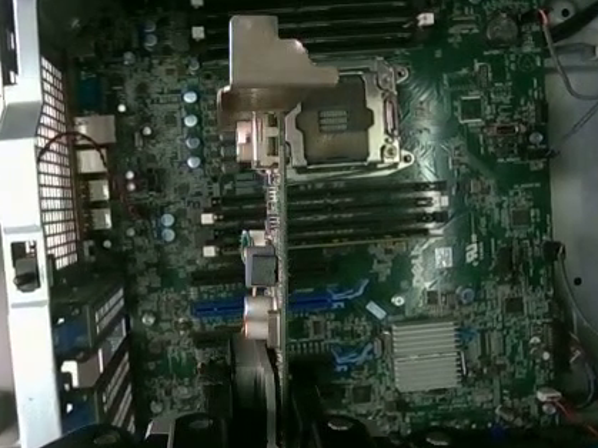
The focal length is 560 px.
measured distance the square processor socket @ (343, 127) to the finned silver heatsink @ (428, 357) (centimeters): 16.0
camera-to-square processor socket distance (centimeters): 36.1
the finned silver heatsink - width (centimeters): 4.3
